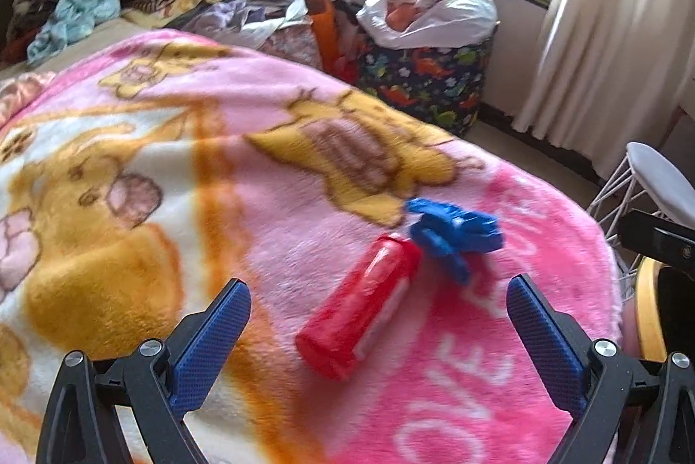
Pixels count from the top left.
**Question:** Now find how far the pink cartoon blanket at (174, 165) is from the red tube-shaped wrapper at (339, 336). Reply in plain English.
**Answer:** I'd say 197 millimeters.

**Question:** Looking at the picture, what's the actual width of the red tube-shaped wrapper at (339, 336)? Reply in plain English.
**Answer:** Best guess: 33 millimeters.

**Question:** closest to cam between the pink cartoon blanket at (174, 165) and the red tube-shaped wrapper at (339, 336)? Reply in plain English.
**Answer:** Looks like the red tube-shaped wrapper.

